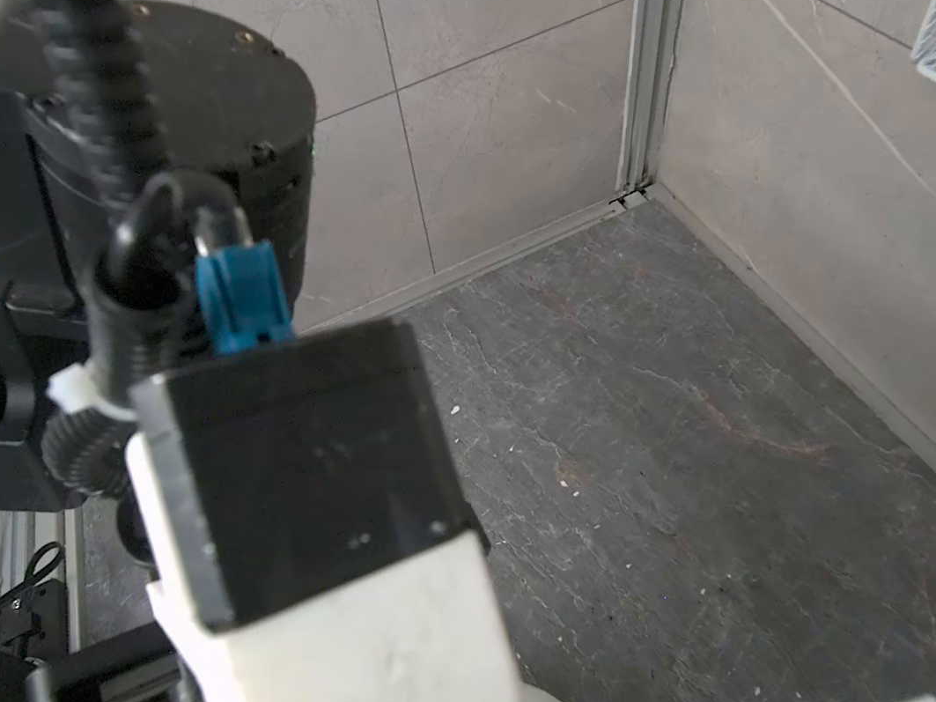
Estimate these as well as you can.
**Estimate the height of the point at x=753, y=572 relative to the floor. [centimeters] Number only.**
0.0

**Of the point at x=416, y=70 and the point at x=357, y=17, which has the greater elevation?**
point at x=357, y=17

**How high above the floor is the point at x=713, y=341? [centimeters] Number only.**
0.0

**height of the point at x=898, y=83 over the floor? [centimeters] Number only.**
20.2

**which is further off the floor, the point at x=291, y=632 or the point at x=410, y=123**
point at x=291, y=632

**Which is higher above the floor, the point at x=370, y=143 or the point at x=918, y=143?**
point at x=918, y=143

